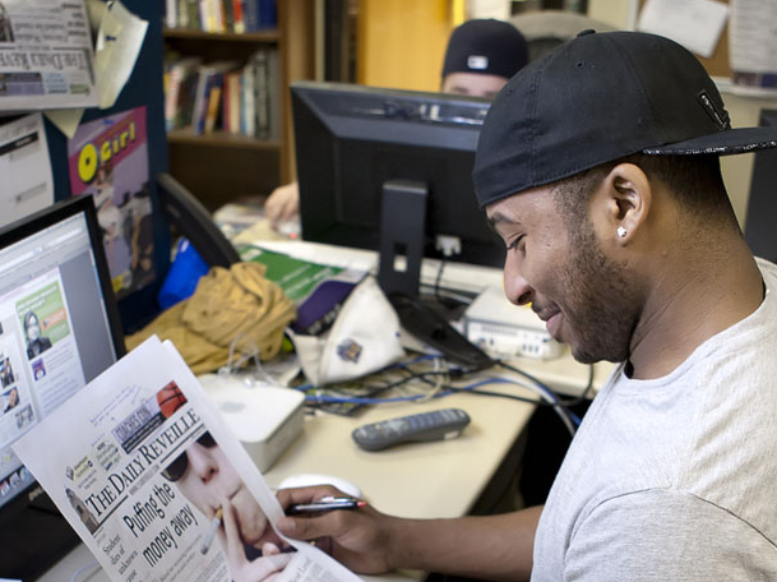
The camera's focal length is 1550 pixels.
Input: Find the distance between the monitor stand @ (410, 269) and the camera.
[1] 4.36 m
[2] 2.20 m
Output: [2]
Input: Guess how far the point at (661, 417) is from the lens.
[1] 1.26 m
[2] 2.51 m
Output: [1]
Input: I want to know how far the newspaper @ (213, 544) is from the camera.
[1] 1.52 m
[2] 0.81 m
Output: [1]
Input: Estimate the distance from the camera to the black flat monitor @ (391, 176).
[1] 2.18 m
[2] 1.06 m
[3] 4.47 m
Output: [1]
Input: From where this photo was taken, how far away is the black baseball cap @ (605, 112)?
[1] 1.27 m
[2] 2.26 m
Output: [1]
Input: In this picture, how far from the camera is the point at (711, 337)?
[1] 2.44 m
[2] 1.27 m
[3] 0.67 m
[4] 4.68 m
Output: [2]
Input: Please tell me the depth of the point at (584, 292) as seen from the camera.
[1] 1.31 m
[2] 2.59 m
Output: [1]
